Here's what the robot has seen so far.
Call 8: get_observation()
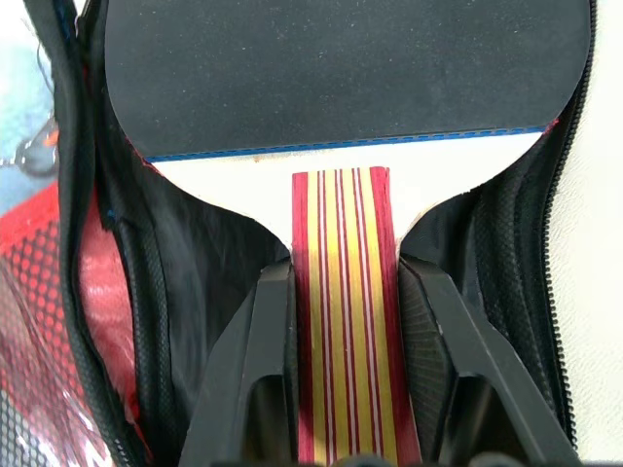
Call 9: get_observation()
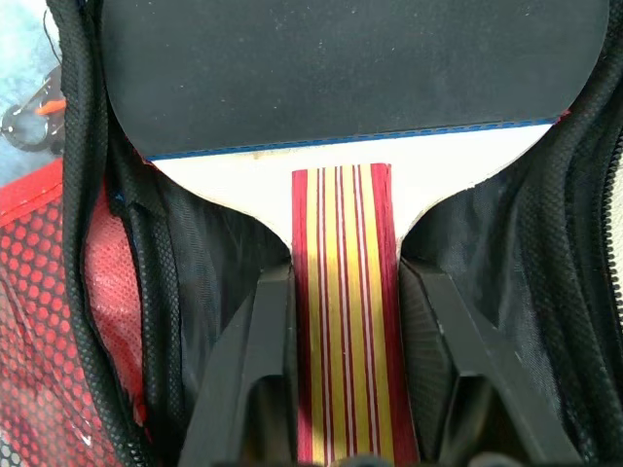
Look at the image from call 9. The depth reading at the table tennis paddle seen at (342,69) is 3.8 in.
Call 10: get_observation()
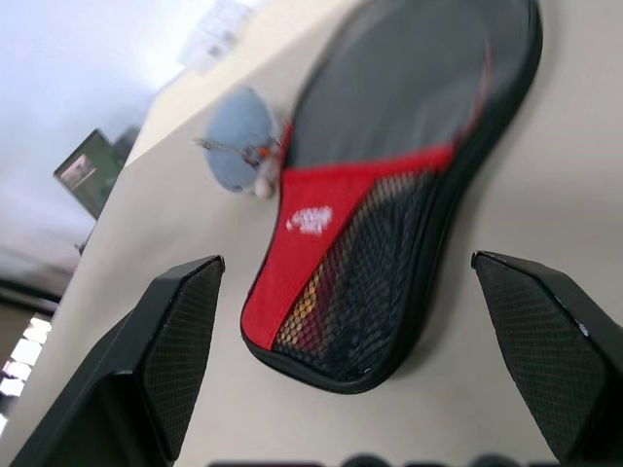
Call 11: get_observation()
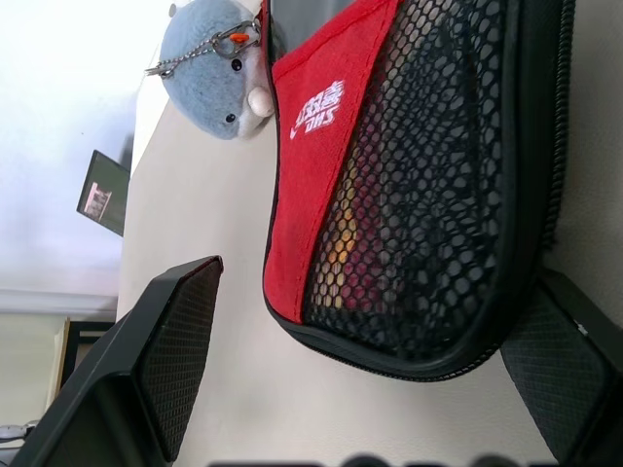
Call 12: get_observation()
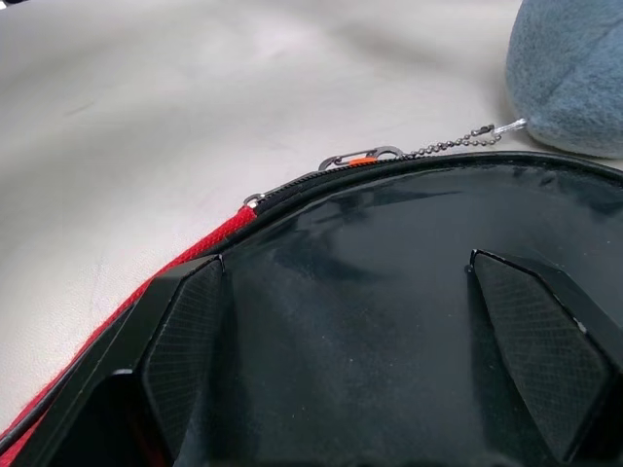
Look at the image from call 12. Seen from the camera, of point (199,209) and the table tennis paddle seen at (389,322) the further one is point (199,209).
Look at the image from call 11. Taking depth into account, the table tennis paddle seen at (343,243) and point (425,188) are 1.4 in apart.
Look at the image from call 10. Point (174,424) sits 2.8 in from the camera.
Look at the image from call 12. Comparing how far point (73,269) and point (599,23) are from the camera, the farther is point (73,269).
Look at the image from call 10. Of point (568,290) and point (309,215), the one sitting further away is point (309,215).
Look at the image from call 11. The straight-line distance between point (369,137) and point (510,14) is 2.0 in.
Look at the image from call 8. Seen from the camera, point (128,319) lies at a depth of 4.8 in.
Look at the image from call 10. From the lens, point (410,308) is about 5.9 in away.
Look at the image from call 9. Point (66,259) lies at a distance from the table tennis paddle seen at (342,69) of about 3.5 in.
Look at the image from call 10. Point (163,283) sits 3.1 in from the camera.
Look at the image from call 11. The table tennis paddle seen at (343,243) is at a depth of 4.7 in.
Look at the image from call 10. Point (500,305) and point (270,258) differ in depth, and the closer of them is point (500,305).
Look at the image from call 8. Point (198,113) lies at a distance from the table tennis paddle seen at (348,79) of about 1.6 in.
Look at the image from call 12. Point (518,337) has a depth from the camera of 3.1 in.
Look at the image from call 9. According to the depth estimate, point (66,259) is 4.1 in from the camera.
